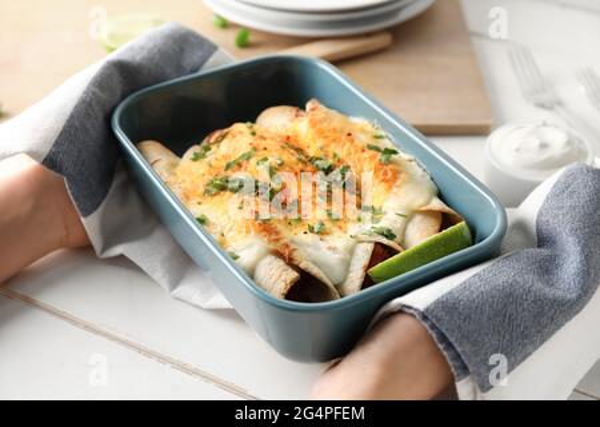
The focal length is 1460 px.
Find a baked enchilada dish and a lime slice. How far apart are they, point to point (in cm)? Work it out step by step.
Baked enchilada dish: pixel (306, 199), depth ~ 95.3 cm
Lime slice: pixel (424, 252), depth ~ 90.5 cm
Gap across the image ~ 8.1 cm
Depth gap = 95.3 - 90.5 = 4.8 cm
Straight-line distance = sqrt(gap across the image**2 + depth gap**2) = sqrt(8.1**2 + 4.8**2) = 9.4 cm
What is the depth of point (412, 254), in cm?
90.1
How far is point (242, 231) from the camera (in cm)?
92.4
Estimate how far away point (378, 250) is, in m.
0.918
